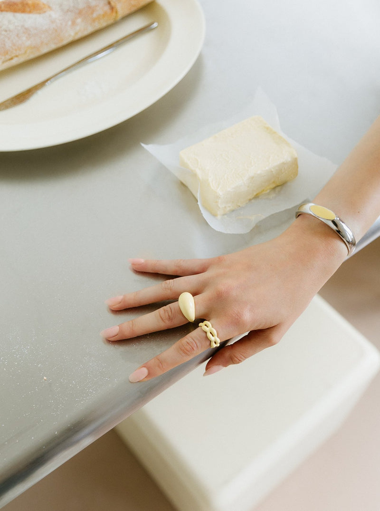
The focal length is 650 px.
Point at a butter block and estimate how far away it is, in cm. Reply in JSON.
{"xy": [238, 164], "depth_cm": 55.3}
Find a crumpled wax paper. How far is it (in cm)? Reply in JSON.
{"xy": [261, 203], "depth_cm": 56.0}
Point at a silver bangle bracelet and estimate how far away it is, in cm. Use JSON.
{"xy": [330, 222], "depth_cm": 53.2}
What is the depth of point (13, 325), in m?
0.483
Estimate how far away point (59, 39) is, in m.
0.660
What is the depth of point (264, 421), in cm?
65.0
